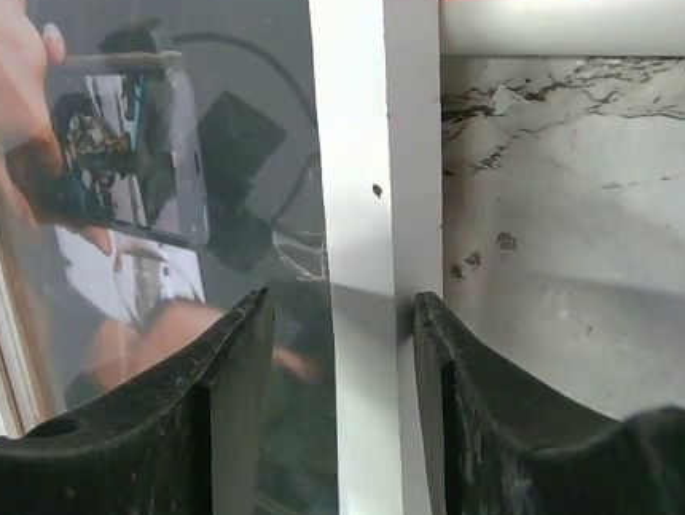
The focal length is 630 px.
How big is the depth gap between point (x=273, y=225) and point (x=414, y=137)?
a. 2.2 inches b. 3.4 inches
a. 2.2 inches

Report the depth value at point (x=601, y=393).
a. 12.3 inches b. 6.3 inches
b. 6.3 inches

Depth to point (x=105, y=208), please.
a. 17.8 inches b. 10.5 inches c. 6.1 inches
b. 10.5 inches

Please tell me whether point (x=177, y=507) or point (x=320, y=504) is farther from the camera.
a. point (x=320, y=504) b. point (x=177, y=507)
a. point (x=320, y=504)

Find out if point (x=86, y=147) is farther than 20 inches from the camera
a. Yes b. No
b. No

